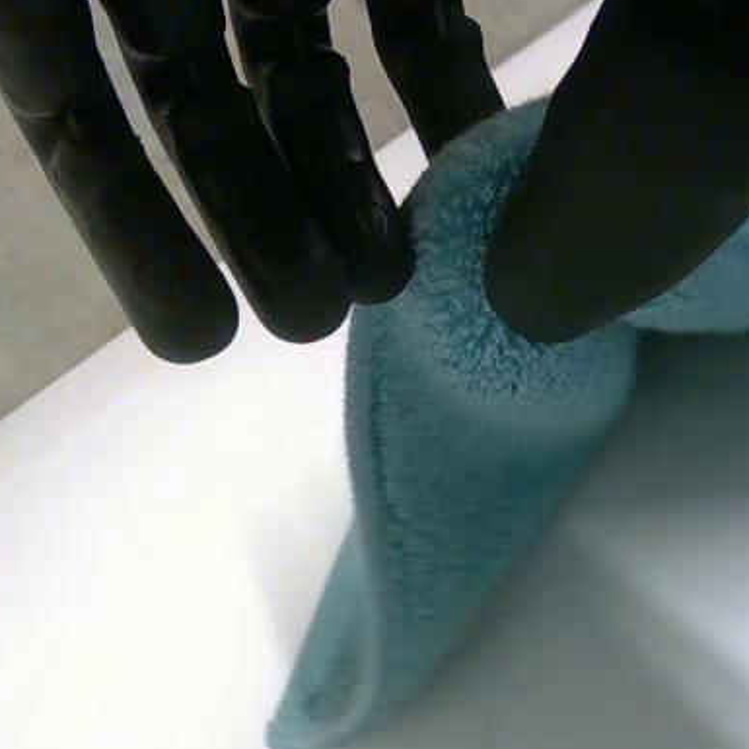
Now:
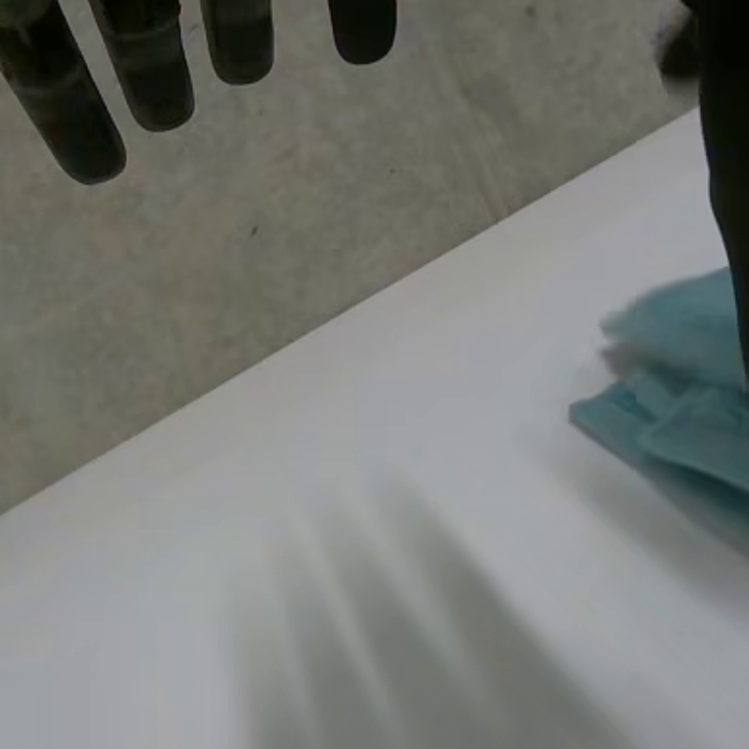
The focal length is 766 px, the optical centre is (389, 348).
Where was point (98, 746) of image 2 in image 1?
[52, 630]
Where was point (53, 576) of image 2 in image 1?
[7, 499]
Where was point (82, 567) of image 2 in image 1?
[33, 488]
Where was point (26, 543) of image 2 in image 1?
out of view
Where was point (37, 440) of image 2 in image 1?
out of view
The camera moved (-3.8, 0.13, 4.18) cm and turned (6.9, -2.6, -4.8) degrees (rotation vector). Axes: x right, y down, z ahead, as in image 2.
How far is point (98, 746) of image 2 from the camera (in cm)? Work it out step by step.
Same point in image 1: (52, 630)
Lens distortion: small
Corrected for the turn = (52, 630) rotated by (-6.9, 2.6, 4.8) degrees = (50, 704)
Shift in x = 50 - 98 = -48 px
Pixels from centre = 50 - 389 = -339 px
Depth = (focal length * move right - pixels from centre * move ahead) / shift = (766 * (-3.8) - (-339) * 4.18) / (-48) = (-2910.8 - (-1417.02)) / (-48) = -1493.78 / (-48) = 31.1 cm
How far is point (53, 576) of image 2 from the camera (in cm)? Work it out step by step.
Same point in image 1: (7, 499)
Lens distortion: small
Corrected for the turn = (7, 499) rotated by (-6.9, 2.6, 4.8) degrees = (24, 561)
Shift in x = 24 - 53 = -29 px
Pixels from centre = 24 - 389 = -365 px
Depth = (focal length * move right - pixels from centre * move ahead) / shift = (766 * (-3.8) - (-365) * 4.18) / (-29) = (-2910.8 - (-1525.7)) / (-29) = -1385.1 / (-29) = 47.8 cm
